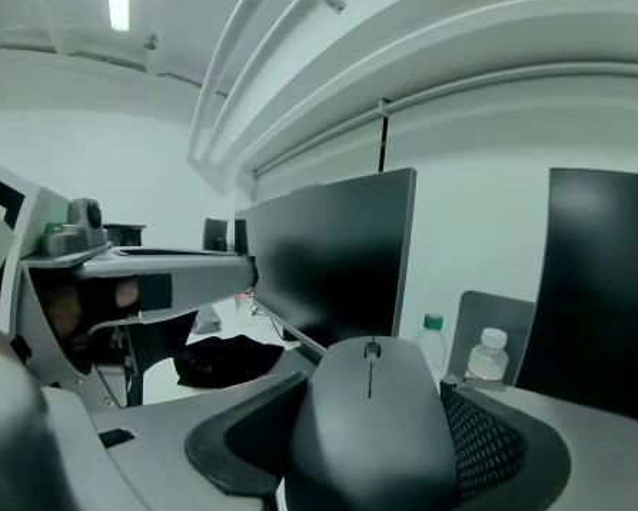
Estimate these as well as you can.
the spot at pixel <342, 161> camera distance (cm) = 115.0
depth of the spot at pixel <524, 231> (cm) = 44.6
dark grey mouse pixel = <372, 453>
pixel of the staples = Staples not found
